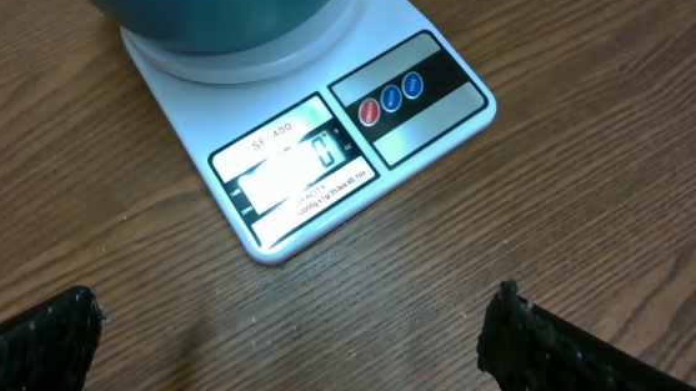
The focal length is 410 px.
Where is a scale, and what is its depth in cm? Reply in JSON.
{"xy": [316, 115], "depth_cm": 20.9}
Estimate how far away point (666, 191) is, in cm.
20.4
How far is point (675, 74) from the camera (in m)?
0.230
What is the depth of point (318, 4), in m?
0.194
